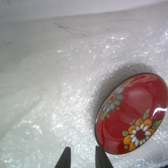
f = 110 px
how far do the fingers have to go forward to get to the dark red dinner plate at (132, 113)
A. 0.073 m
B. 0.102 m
B.
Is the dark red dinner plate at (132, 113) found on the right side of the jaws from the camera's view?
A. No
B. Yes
B.
